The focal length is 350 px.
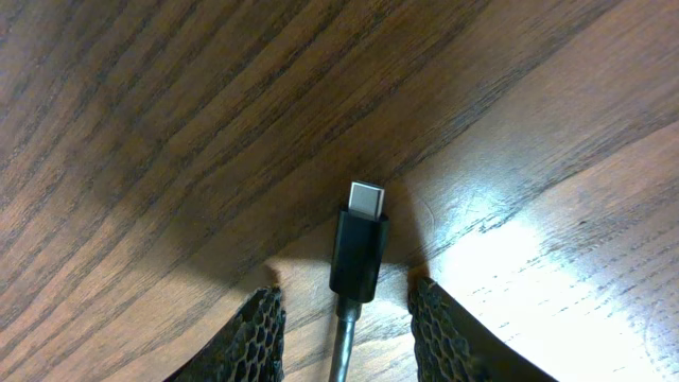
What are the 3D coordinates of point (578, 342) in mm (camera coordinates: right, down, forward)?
(71, 45, 100)

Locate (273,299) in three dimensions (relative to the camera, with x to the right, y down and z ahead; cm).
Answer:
(-1.8, 3.1, 9.6)

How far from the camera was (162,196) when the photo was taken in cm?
8.8

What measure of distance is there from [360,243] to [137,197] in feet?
0.193

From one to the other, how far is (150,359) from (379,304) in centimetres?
8.0

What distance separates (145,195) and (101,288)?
38 millimetres

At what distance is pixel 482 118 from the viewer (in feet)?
0.247

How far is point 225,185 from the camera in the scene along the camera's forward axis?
8.6 cm

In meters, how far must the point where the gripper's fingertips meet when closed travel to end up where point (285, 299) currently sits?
0.016

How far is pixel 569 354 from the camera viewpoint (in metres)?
0.102

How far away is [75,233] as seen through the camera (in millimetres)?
95

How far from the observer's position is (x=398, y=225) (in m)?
0.088

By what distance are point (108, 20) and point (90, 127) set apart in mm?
26

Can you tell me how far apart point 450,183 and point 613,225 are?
0.042 m

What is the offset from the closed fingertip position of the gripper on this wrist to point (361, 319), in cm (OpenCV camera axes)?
(0.7, 0.4, 0.6)

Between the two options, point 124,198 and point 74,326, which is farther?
point 74,326

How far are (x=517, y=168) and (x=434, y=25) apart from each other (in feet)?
0.122

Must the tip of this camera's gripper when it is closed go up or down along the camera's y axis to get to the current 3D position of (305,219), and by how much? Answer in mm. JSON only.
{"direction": "up", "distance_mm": 27}

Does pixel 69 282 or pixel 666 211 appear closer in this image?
pixel 666 211

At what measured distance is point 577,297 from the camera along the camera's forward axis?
9.3 cm

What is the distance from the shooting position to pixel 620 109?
0.239 feet

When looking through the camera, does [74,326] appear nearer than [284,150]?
No

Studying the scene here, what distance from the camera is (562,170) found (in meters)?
0.079

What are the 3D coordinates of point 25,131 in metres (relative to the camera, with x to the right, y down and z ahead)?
(-0.076, -0.014, 0.083)

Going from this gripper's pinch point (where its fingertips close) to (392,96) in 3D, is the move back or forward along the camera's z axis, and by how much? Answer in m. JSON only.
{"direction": "back", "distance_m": 0.020}
